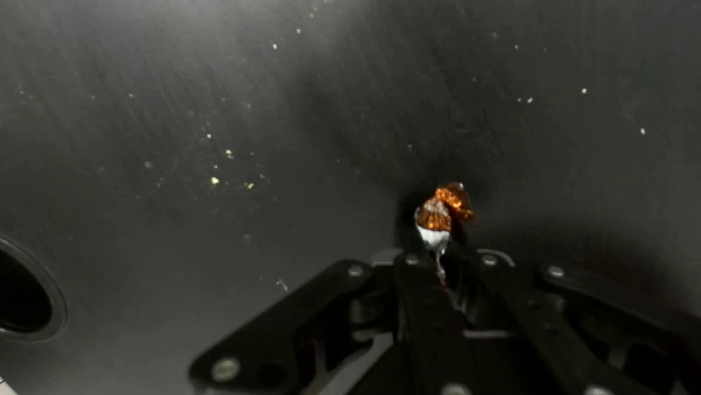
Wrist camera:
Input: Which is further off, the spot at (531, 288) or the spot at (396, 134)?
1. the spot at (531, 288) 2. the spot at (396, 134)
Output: 2
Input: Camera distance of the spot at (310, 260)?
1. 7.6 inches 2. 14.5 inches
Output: 1
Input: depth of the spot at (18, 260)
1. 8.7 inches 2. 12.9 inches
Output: 1
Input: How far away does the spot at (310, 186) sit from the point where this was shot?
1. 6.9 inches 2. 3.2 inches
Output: 1
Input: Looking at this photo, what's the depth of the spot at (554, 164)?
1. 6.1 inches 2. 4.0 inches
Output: 1
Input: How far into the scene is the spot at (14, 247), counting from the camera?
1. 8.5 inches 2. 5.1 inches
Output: 1
